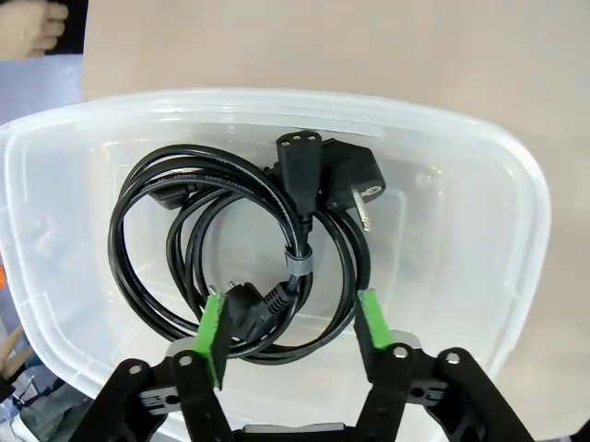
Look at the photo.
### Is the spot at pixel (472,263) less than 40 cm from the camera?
yes

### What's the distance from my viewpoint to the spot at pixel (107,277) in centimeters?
28.9

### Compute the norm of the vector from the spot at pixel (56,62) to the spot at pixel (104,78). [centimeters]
162.7

